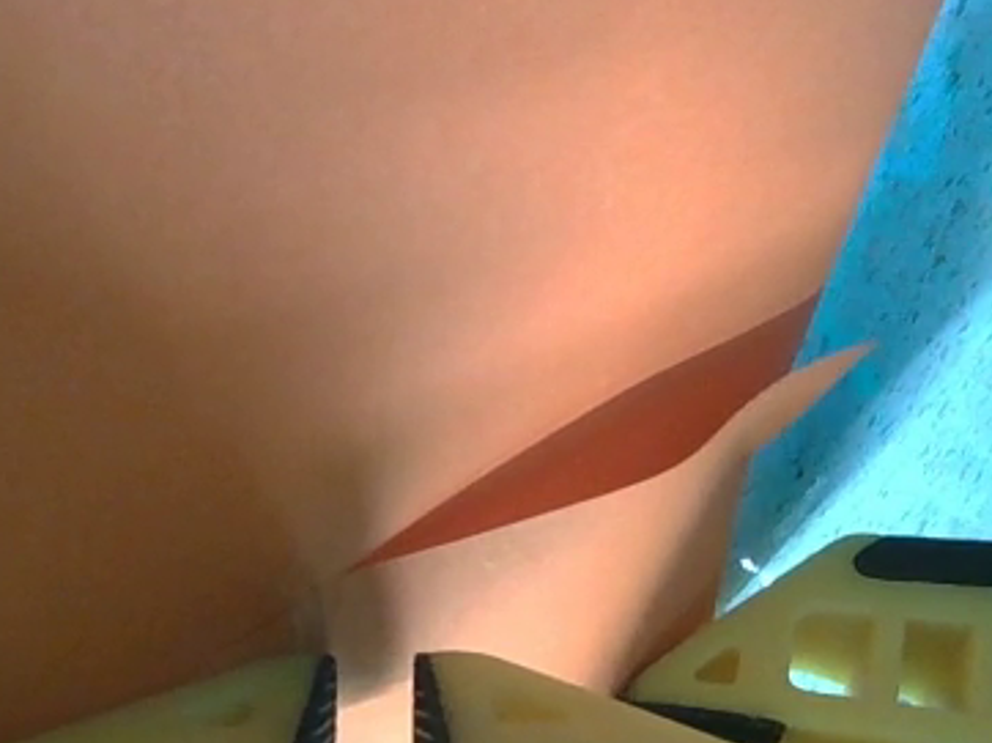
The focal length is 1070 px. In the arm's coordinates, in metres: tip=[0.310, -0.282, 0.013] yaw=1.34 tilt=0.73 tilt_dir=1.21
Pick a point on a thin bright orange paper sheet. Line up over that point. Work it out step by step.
Thin bright orange paper sheet: pixel (163, 149)
Where the gripper would land: (346, 682)
Offset right in the image ≈ -0.013 m
Offset up in the image ≈ 0.055 m
Image right, in the arm's axes = (cos(yaw), sin(yaw)) = (cos(1.34), sin(1.34)) = (0.229, 0.973)
Image up, in the arm's axes = (-sin(yaw), cos(yaw)) = (-0.973, 0.229)
Move = offset right × image right + offset up × image up = -0.013 × (0.229, 0.973) + 0.055 × (-0.973, 0.229) = (-0.056, 0.000) m
New position = tip + move = (0.310, -0.282) + (-0.056, 0.000) = (0.254, -0.282) m
Distance to move = √((-0.056)² + 0.000²) = 0.056 m
Lined up already (within 0.02 m)? 0.056 ≥ 0.02, so no
